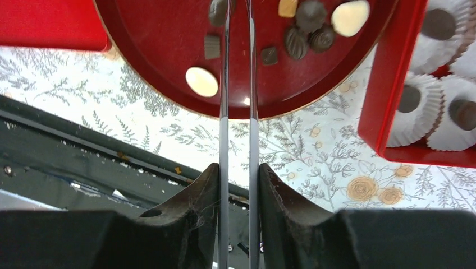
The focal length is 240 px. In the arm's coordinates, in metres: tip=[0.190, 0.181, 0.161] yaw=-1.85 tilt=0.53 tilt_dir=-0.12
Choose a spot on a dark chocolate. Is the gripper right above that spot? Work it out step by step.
Dark chocolate: pixel (438, 28)
Going straight down, the gripper lands at: (252, 106)
Error right in the image ≈ 0.182 m
Error up in the image ≈ 0.086 m
Image right, in the arm's axes = (cos(yaw), sin(yaw)) = (cos(-1.85), sin(-1.85)) = (-0.276, -0.961)
Image up, in the arm's axes = (-sin(yaw), cos(yaw)) = (0.961, -0.276)
Move = error right × image right + error up × image up = 0.182 × (-0.276, -0.961) + 0.086 × (0.961, -0.276) = (0.032, -0.199) m
Target = tip + move = (0.190, 0.181) + (0.032, -0.199) = (0.222, -0.018) m
Length of the move = √(0.032² + (-0.199)²) = 0.202 m
Lined up (within 0.02 m)? 0.202 ≥ 0.02, so no
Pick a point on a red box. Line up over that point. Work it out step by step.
Red box: pixel (399, 37)
Going straight down, the gripper lands at: (252, 106)
Error right in the image ≈ 0.136 m
Error up in the image ≈ 0.076 m
Image right, in the arm's axes = (cos(yaw), sin(yaw)) = (cos(-1.85), sin(-1.85)) = (-0.276, -0.961)
Image up, in the arm's axes = (-sin(yaw), cos(yaw)) = (0.961, -0.276)
Move = error right × image right + error up × image up = 0.136 × (-0.276, -0.961) + 0.076 × (0.961, -0.276) = (0.035, -0.152) m
Target = tip + move = (0.190, 0.181) + (0.035, -0.152) = (0.225, 0.029) m
Length of the move = √(0.035² + (-0.152)²) = 0.156 m
Lined up before moving (within 0.02 m)? 0.156 ≥ 0.02, so no
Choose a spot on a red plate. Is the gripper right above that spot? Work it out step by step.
Red plate: pixel (158, 29)
Going straight down, the gripper lands at: (252, 106)
Error right in the image ≈ -0.107 m
Error up in the image ≈ 0.089 m
Image right, in the arm's axes = (cos(yaw), sin(yaw)) = (cos(-1.85), sin(-1.85)) = (-0.276, -0.961)
Image up, in the arm's axes = (-sin(yaw), cos(yaw)) = (0.961, -0.276)
Move = error right × image right + error up × image up = -0.107 × (-0.276, -0.961) + 0.089 × (0.961, -0.276) = (0.115, 0.078) m
Target = tip + move = (0.190, 0.181) + (0.115, 0.078) = (0.305, 0.259) m
Length of the move = √(0.115² + 0.078²) = 0.139 m
Lined up (within 0.02 m)? 0.139 ≥ 0.02, so no
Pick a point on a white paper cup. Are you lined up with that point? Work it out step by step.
White paper cup: pixel (412, 125)
Going straight down, the gripper lands at: (252, 106)
Error right in the image ≈ 0.184 m
Error up in the image ≈ -0.016 m
Image right, in the arm's axes = (cos(yaw), sin(yaw)) = (cos(-1.85), sin(-1.85)) = (-0.276, -0.961)
Image up, in the arm's axes = (-sin(yaw), cos(yaw)) = (0.961, -0.276)
Move = error right × image right + error up × image up = 0.184 × (-0.276, -0.961) + (-0.016) × (0.961, -0.276) = (-0.066, -0.172) m
Target = tip + move = (0.190, 0.181) + (-0.066, -0.172) = (0.124, 0.009) m
Length of the move = √((-0.066)² + (-0.172)²) = 0.184 m
Lined up (within 0.02 m)? 0.184 ≥ 0.02, so no
